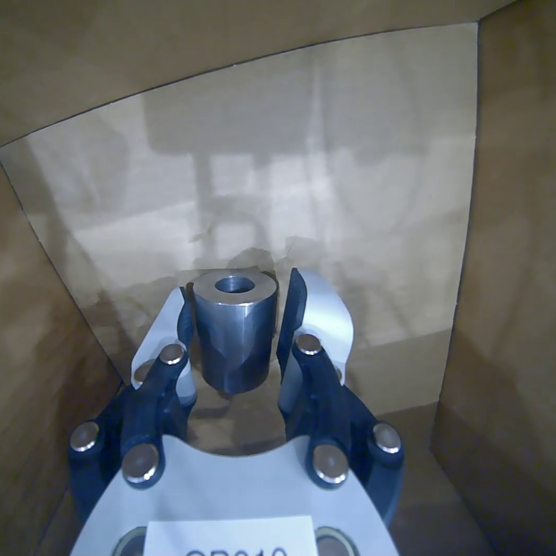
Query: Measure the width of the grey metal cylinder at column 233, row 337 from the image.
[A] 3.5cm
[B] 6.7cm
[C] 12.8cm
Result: [A] 3.5cm
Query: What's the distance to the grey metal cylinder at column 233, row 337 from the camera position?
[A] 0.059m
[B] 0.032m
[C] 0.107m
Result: [C] 0.107m
